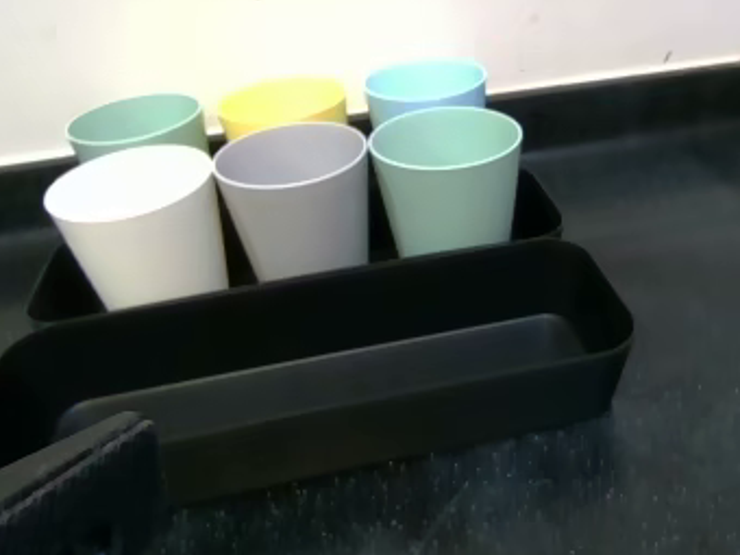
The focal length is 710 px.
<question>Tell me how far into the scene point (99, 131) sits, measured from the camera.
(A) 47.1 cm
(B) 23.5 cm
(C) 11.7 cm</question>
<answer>(A) 47.1 cm</answer>
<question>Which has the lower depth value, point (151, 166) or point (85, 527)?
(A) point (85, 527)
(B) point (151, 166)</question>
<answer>(A) point (85, 527)</answer>
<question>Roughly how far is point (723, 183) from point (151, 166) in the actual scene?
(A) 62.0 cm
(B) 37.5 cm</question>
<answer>(B) 37.5 cm</answer>
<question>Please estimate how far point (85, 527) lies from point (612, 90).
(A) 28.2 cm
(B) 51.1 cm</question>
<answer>(B) 51.1 cm</answer>
